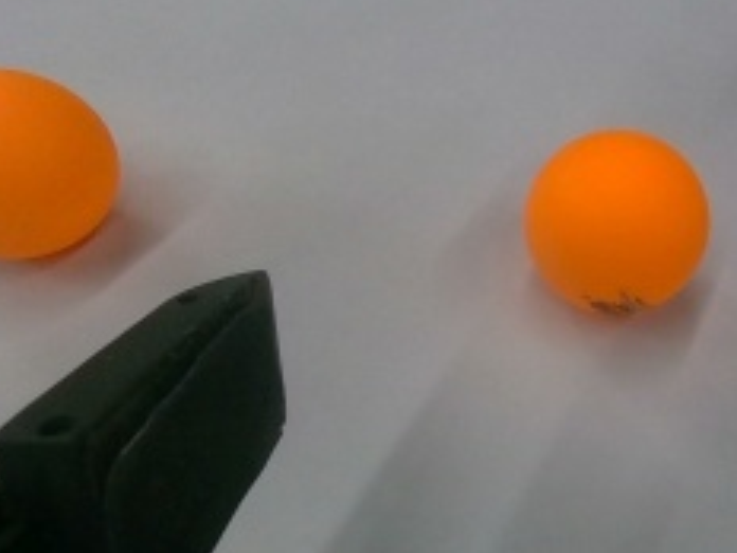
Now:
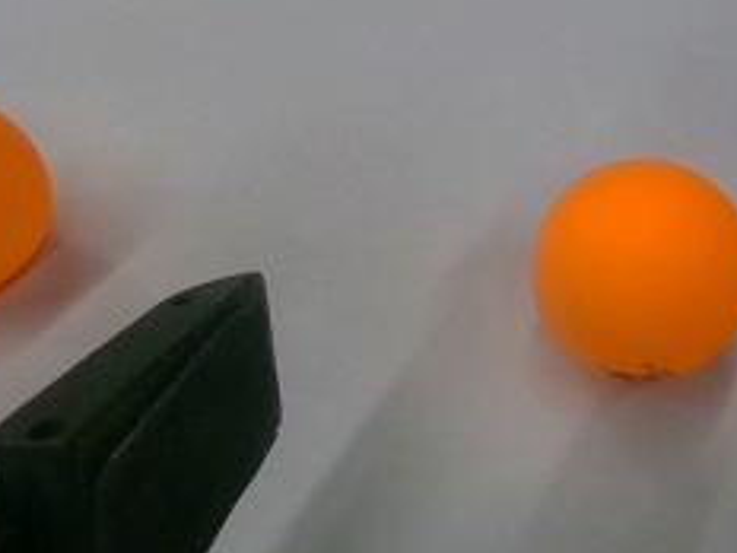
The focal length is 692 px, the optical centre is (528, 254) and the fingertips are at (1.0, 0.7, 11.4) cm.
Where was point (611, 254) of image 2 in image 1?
[592, 202]
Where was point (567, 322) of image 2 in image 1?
[556, 261]
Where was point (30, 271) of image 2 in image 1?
[95, 238]
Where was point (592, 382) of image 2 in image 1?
[579, 324]
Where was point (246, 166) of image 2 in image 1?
[279, 154]
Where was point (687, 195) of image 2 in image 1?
[656, 160]
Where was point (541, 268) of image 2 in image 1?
[535, 224]
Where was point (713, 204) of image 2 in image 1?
[675, 165]
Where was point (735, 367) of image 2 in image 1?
[700, 311]
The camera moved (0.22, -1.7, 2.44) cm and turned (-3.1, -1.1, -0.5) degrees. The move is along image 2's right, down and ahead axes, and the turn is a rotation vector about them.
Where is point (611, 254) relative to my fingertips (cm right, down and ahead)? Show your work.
In image 1: (592, 202)
Lens distortion: small
Without the rotation = (592, 202) rotated by (3.1, 1.1, 0.5) degrees = (606, 165)
Parallax in y = 165 - 254 = -89 px
Pixels from centre = 165 - 254 = -89 px
Depth = (focal length · move down - pixels from centre · move ahead) / parallax = (692 · (-1.7) - (-89) · 2.44) / (-89) = (-1176.4 - (-217.16)) / (-89) = -959.24 / (-89) = 10.8 cm
Right of the camera = (x - centre x) · depth / focal length = (611 - 528) · 10.8 / 692 = 1.3 cm
Down from the camera = (y - centre y) · depth / focal length = (254 - 254) · 10.8 / 692 = 0.0 cm
From the fingertips = (right, down, depth) - fingertips = (1.3, 0.0, 10.8) - (1.0, 0.7, 11.4) = (0.3, -0.7, -0.6) cm
Between the fingers? yes
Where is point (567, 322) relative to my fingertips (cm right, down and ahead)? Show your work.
In image 1: (556, 261)
Lens distortion: small
Without the rotation = (556, 261) rotated by (3.1, 1.1, 0.5) degrees = (569, 224)
Parallax in y = 224 - 322 = -98 px
Pixels from centre = 224 - 254 = -30 px
Depth = (focal length · move down - pixels from centre · move ahead) / parallax = (692 · (-1.7) - (-30) · 2.44) / (-98) = (-1176.4 - (-73.2)) / (-98) = -1103.2 / (-98) = 11.3 cm
Right of the camera = (x - centre x) · depth / focal length = (567 - 528) · 11.3 / 692 = 0.6 cm
Down from the camera = (y - centre y) · depth / focal length = (322 - 254) · 11.3 / 692 = 1.1 cm
From the fingertips = (right, down, depth) - fingertips = (0.6, 1.1, 11.3) - (1.0, 0.7, 11.4) = (-0.4, 0.4, -0.1) cm
Between the fingers? yes
